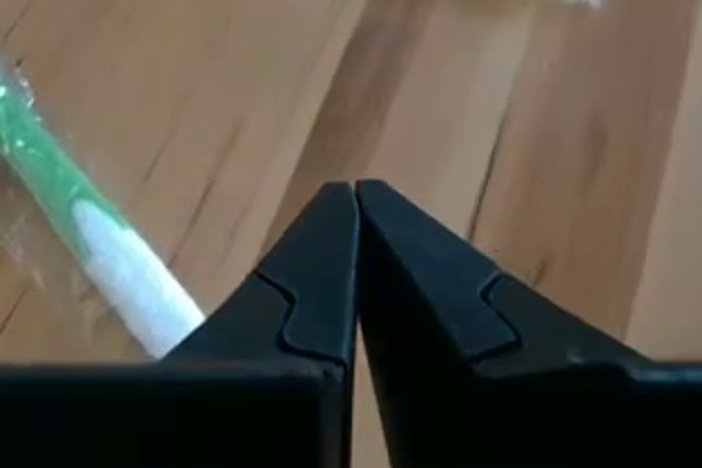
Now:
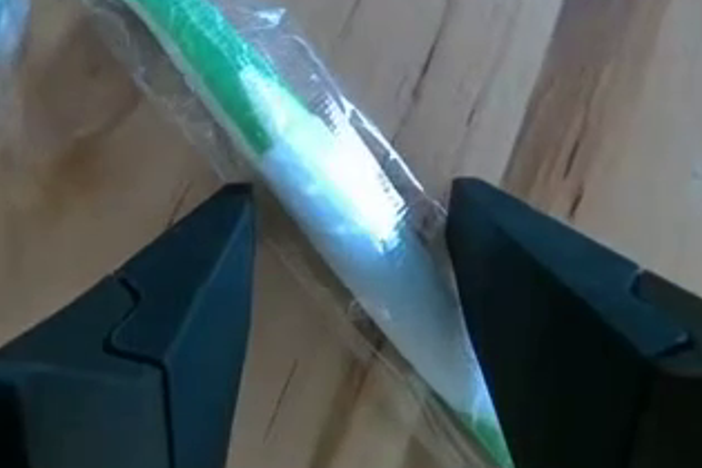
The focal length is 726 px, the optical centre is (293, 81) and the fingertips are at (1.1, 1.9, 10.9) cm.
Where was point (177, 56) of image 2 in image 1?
[35, 192]
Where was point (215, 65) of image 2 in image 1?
[65, 197]
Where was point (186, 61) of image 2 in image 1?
[40, 195]
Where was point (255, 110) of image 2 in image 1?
[90, 229]
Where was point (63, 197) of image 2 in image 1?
out of view
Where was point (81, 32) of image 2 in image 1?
out of view
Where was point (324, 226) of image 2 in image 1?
[139, 311]
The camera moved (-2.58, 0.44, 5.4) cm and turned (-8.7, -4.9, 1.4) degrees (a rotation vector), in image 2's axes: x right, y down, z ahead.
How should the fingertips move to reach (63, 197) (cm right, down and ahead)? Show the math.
Match in image 1: out of view, so can't triangulate
Depth ~ 10.4 cm
Right of the camera = (x - centre x) * depth / focal length = (63 - 293) * 10.4 / 726 = -3.3 cm
Down from the camera = (y - centre y) * depth / focal length = (197 - 81) * 10.4 / 726 = 1.7 cm
Offset = (right, down, depth) - fingertips = (-3.3, 1.7, 10.4) - (1.1, 1.9, 10.9) = (-4.4, -0.2, -0.5) cm
Between the fingers? maybe
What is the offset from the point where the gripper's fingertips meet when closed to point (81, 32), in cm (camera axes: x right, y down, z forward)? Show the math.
Match in image 1: out of view, so can't triangulate
Depth ~ 10.8 cm
Right of the camera = (x - centre x) * depth / focal length = (81 - 293) * 10.8 / 726 = -3.2 cm
Down from the camera = (y - centre y) * depth / focal length = (32 - 81) * 10.8 / 726 = -0.7 cm
Offset = (right, down, depth) - fingertips = (-3.2, -0.7, 10.8) - (1.1, 1.9, 10.9) = (-4.3, -2.6, -0.1) cm
Between the fingers? no
